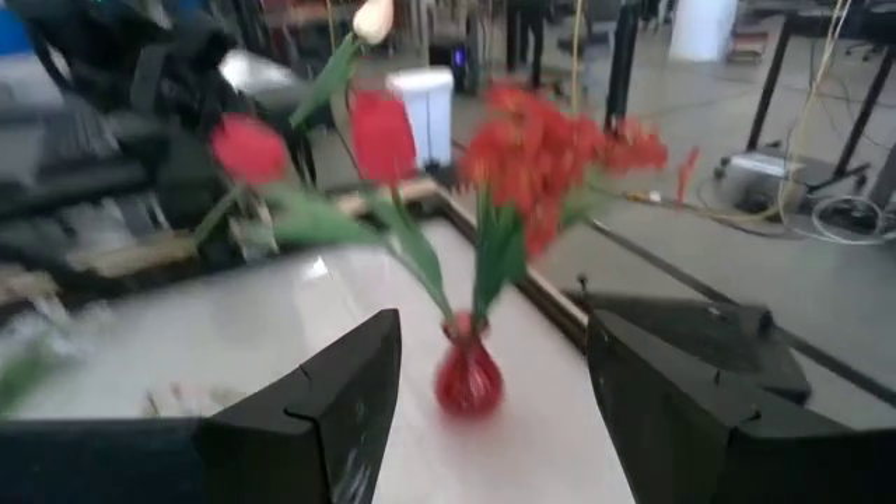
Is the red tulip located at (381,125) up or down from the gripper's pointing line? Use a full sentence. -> In the end effector's frame, the vertical direction toward the red tulip located at (381,125) is up.
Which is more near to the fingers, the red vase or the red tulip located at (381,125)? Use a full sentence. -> Relative to the fingertips, the closer of the red vase and the red tulip located at (381,125) is the red tulip.
